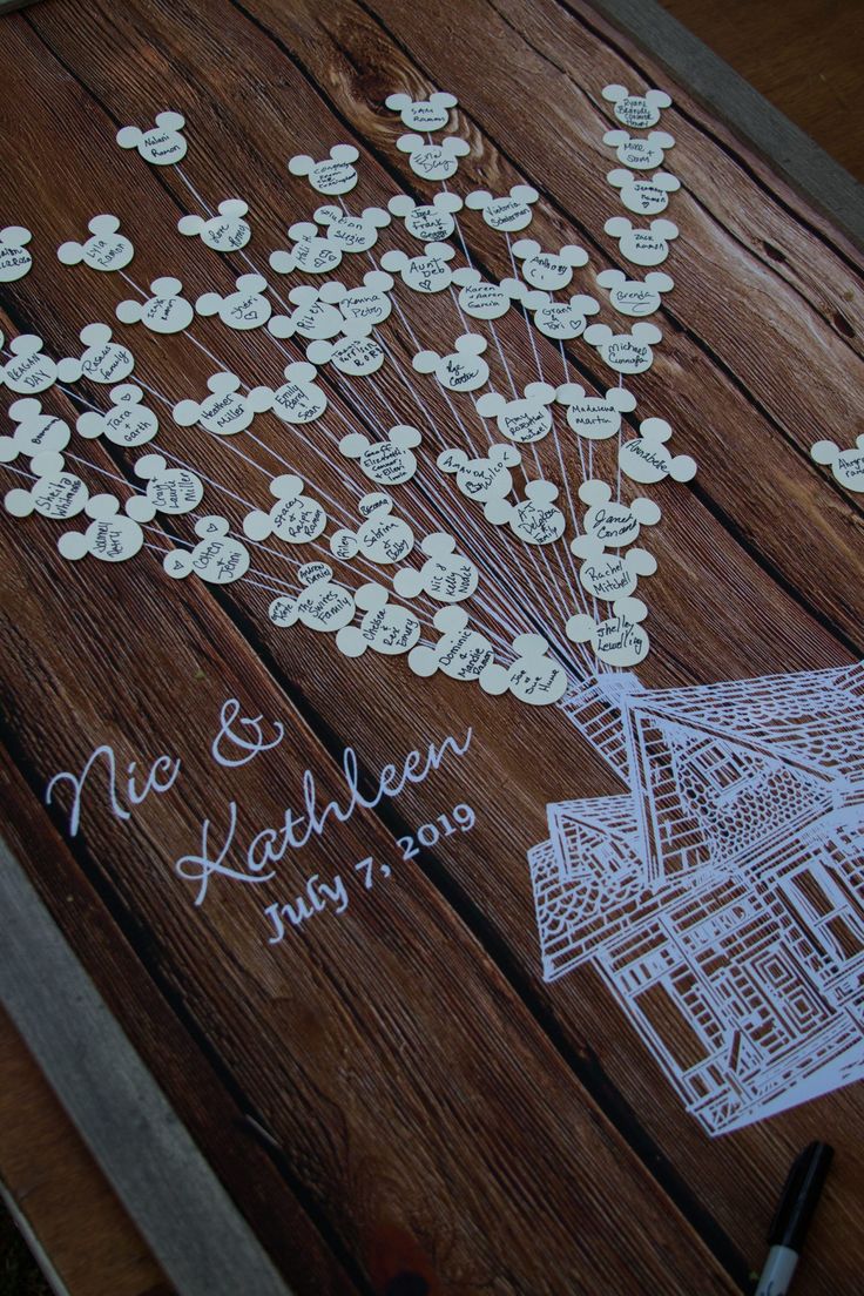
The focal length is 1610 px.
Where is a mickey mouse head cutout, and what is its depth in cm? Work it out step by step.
Position in the image: (223, 407)
Endpoints: (174, 418), (272, 397)
Span in the image = sqrt((272 - 174)^2 + (418 - 397)^2) = 100 px
Physical span ≈ 4.2 cm
Distance = focal length * physical span / span in the image = 1610 * 4.2 / 100 = 67.6 cm
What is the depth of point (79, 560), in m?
0.64
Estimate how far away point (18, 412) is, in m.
0.67
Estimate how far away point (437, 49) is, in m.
0.79
